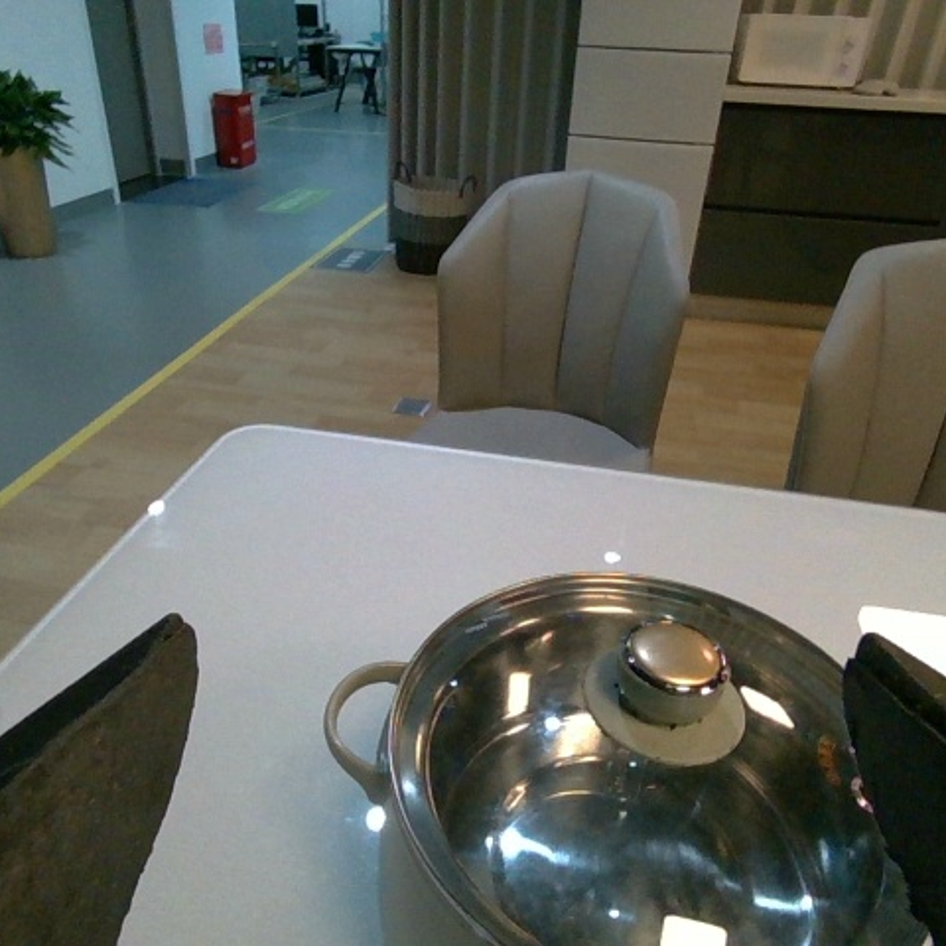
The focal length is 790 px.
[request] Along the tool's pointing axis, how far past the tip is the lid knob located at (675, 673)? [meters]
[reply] 0.174 meters
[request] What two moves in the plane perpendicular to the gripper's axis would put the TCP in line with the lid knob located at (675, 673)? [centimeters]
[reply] 8.9 centimeters to the right / 16.9 centimeters down
